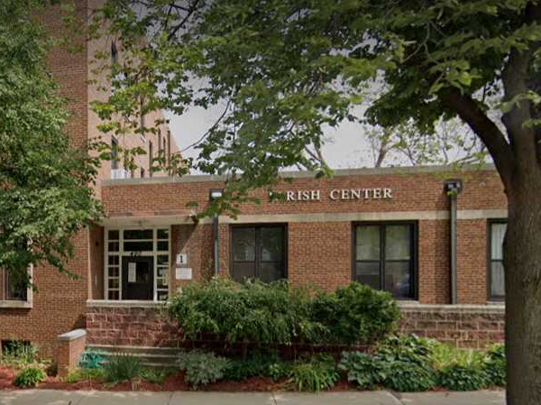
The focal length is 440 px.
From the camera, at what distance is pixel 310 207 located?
488 inches

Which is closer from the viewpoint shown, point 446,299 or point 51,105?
point 51,105

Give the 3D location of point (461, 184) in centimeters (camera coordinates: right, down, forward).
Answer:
(509, -48, 1179)

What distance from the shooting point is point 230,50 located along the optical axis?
503cm

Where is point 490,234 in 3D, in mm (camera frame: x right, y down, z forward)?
(5925, 872, 11882)

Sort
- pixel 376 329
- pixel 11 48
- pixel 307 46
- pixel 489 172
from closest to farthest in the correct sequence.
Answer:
pixel 307 46
pixel 11 48
pixel 376 329
pixel 489 172

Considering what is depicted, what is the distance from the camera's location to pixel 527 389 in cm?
496

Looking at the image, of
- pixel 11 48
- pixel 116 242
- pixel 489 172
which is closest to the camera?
pixel 11 48

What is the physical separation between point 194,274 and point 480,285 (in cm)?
785

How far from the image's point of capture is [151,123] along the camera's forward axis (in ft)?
72.0

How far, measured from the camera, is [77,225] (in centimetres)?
805

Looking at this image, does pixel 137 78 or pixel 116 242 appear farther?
pixel 116 242

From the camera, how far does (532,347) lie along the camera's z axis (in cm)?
490

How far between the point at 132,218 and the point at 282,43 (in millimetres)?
8994

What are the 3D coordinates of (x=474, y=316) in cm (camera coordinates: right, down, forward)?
(431, 240, 934)

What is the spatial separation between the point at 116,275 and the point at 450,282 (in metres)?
9.84

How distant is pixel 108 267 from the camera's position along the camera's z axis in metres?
13.7

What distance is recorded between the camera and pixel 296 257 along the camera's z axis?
12315 mm

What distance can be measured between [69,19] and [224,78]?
3.13 meters

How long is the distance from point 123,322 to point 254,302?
11.4 feet

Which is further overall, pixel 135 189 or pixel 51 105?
pixel 135 189

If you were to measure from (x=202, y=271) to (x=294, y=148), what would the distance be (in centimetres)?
845

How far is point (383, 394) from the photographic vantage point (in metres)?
7.93
